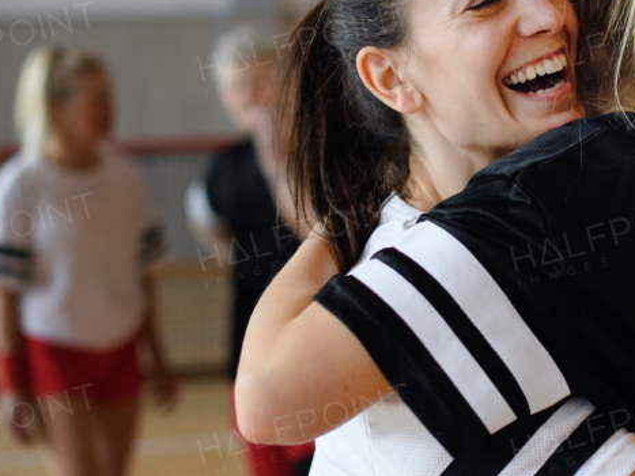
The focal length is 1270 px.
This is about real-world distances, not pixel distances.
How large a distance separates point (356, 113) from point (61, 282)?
2402 millimetres

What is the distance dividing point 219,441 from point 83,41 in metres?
5.30

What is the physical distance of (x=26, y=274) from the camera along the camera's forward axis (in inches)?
140

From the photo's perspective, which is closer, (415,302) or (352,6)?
(415,302)

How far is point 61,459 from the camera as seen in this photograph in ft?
11.1

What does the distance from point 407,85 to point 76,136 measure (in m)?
2.68

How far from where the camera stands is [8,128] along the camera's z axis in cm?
1024

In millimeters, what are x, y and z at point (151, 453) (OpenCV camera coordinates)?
(-685, 906, 5568)

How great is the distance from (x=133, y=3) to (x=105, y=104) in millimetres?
6825

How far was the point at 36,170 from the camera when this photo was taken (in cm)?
364

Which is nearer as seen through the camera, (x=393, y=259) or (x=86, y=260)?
(x=393, y=259)

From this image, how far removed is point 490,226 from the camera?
3.12 feet

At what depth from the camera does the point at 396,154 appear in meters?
1.26

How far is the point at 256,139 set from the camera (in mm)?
3532

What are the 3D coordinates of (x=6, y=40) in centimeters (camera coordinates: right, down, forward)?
(-235, -153, 1007)

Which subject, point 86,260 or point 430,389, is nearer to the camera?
point 430,389

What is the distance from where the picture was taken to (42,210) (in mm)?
3605

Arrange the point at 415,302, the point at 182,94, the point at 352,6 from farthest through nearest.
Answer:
the point at 182,94
the point at 352,6
the point at 415,302

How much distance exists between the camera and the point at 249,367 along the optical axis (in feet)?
3.25

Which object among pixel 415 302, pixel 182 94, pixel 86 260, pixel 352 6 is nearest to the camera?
pixel 415 302

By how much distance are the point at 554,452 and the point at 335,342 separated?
0.19 meters

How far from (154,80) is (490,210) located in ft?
31.7

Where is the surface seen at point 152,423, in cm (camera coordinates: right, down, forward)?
(-75, 86, 610)
